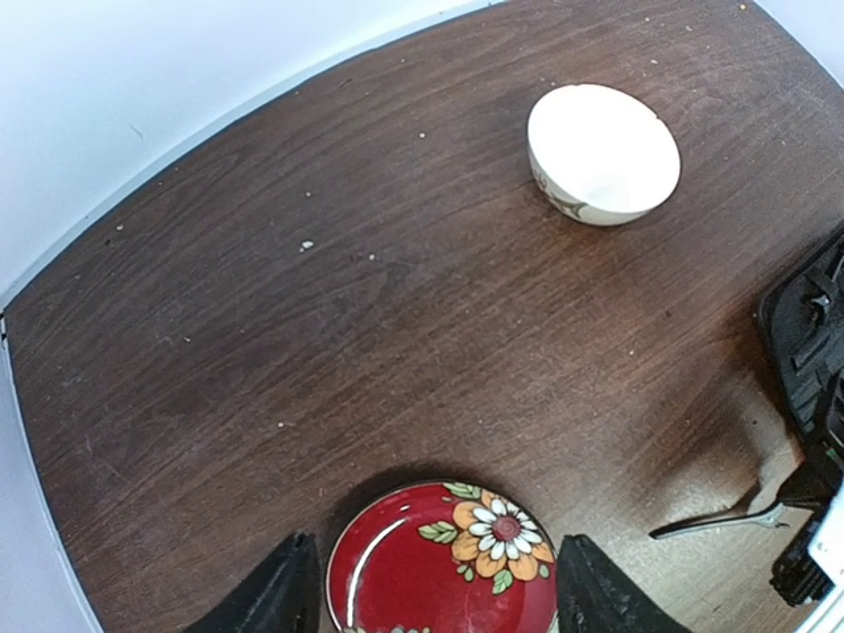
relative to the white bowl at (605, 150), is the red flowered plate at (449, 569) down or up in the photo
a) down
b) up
a
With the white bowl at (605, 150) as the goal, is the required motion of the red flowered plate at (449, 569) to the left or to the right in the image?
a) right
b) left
a
